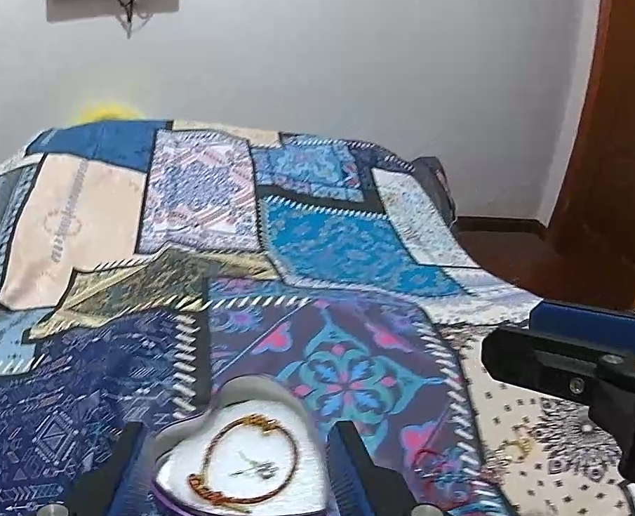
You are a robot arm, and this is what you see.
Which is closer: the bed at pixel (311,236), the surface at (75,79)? bed at pixel (311,236)
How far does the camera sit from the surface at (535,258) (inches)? 78.3
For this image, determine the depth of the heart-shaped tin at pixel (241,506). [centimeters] 19.1
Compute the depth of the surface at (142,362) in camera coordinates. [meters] 0.273
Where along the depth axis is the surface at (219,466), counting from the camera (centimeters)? 20.6
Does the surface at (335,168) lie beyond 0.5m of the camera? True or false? True.
